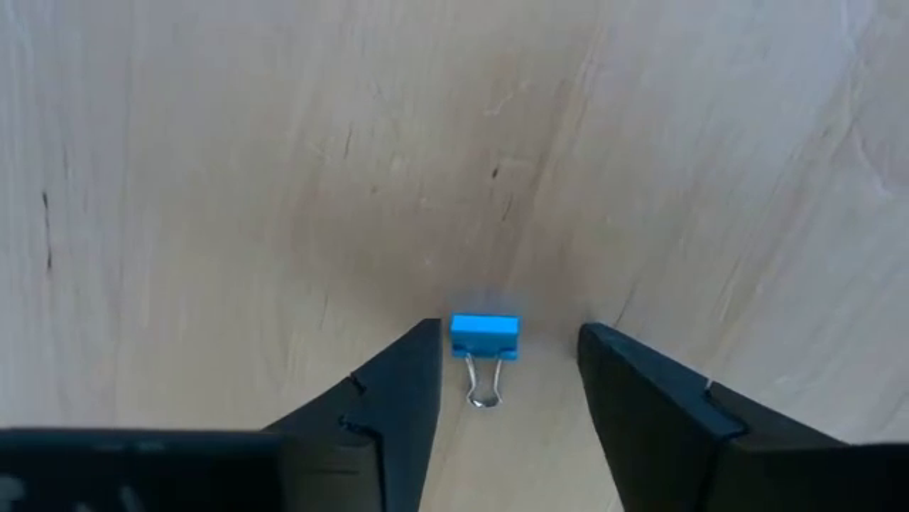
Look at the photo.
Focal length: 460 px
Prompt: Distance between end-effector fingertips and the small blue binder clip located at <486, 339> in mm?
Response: 10

